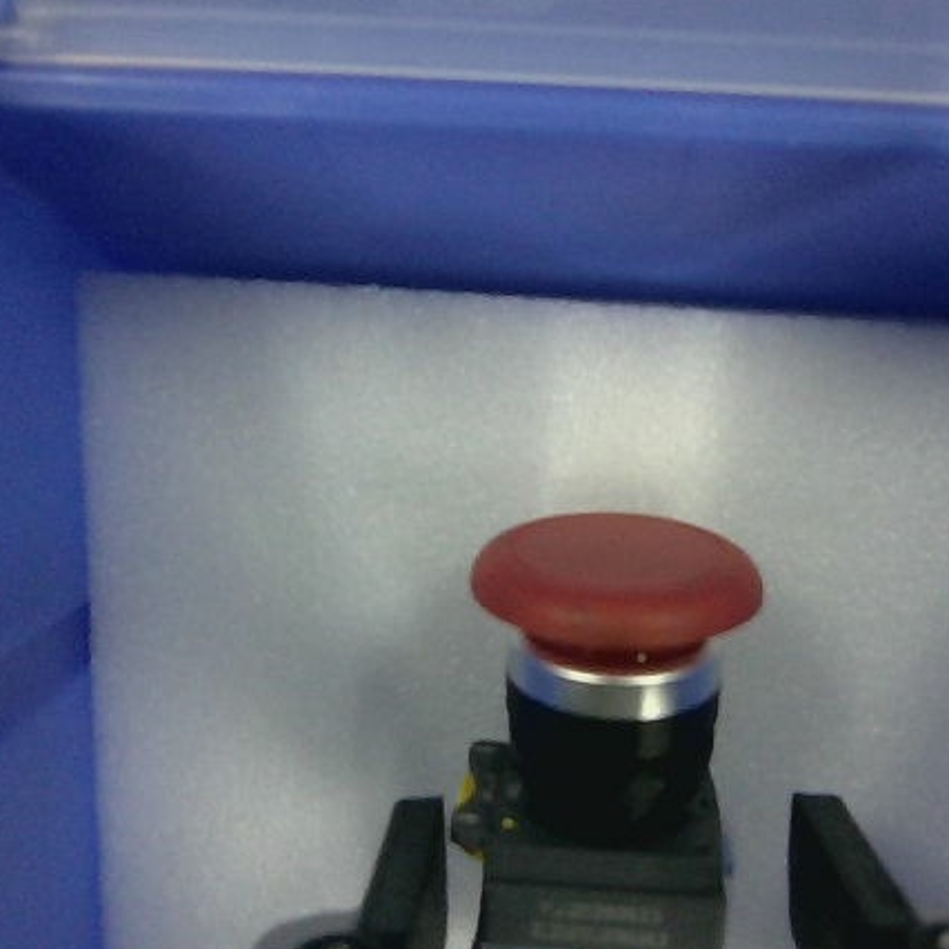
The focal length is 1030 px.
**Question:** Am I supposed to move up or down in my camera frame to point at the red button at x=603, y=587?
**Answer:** Up

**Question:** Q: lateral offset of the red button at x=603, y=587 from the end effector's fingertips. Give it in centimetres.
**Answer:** Left 0.4 cm

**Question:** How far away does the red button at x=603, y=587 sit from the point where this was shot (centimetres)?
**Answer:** Approximately 13.0 cm

